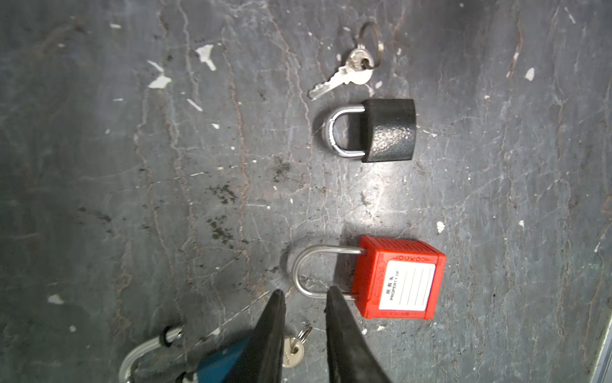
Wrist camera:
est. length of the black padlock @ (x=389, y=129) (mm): 51
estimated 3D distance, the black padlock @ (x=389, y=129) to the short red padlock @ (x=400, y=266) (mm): 71
